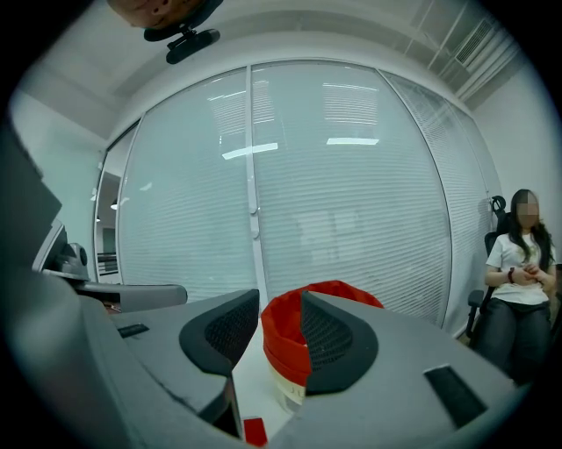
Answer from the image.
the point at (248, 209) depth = 518 mm.
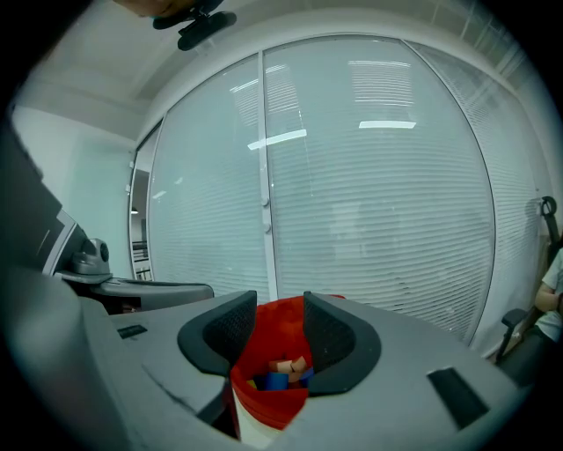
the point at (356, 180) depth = 385 mm.
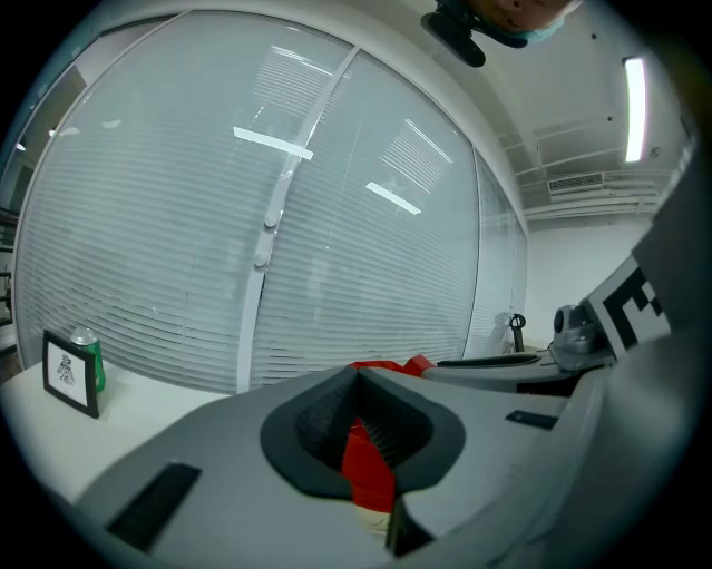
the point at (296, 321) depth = 407 mm.
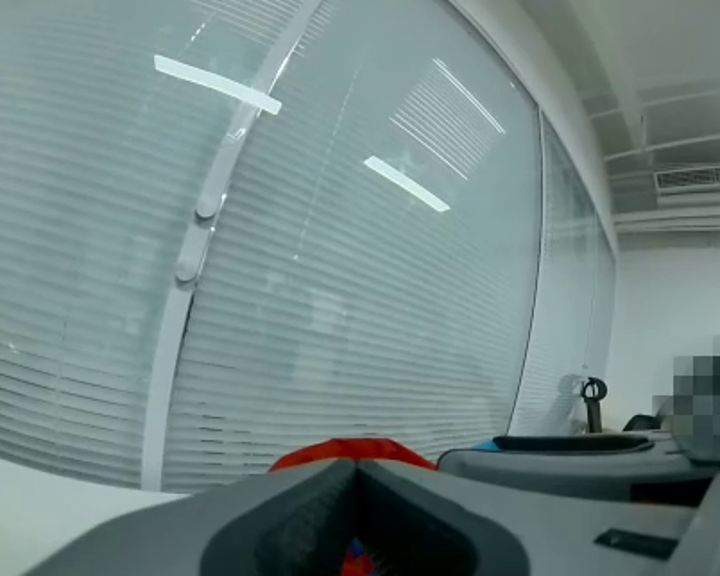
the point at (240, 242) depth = 394 mm.
